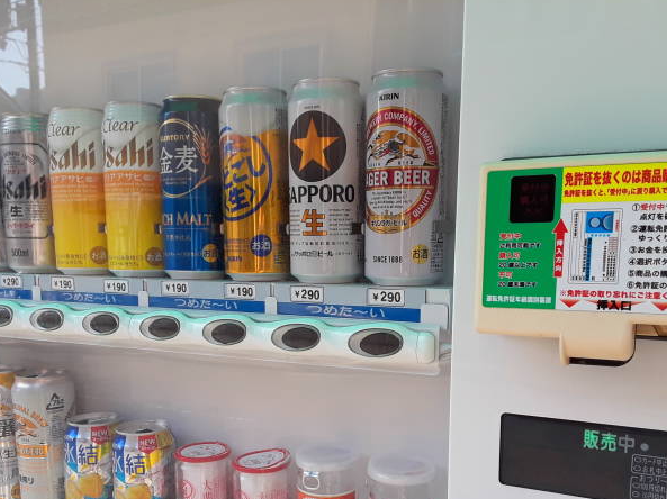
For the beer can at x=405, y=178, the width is 5.9 cm.
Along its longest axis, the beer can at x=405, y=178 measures 16.6 cm.
